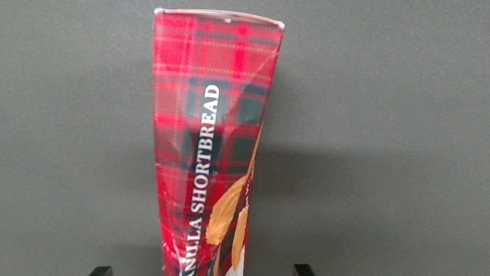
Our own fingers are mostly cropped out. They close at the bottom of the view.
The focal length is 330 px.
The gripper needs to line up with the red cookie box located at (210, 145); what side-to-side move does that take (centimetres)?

Right 0.7 cm

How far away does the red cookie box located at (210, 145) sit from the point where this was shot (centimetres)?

10.4 cm

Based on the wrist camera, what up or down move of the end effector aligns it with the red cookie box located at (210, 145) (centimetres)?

Up 6.8 cm

